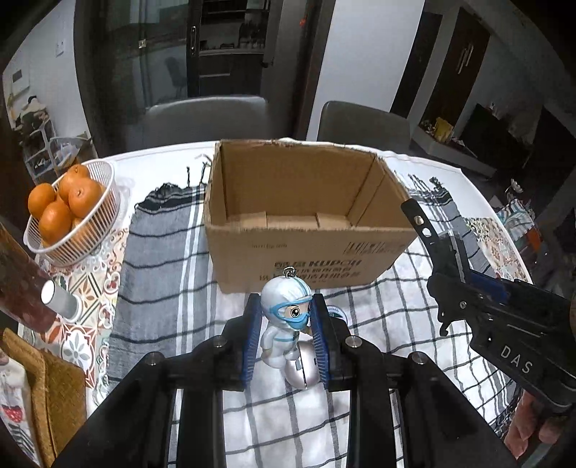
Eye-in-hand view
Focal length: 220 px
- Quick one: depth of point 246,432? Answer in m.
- Approximately 0.191 meters
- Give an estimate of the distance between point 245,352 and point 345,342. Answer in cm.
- Approximately 3.8 centimeters
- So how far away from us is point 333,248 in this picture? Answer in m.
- Approximately 0.218 meters
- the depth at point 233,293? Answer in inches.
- Approximately 11.7 inches
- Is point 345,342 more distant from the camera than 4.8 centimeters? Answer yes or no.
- Yes
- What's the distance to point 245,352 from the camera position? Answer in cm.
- Approximately 7.3 centimeters
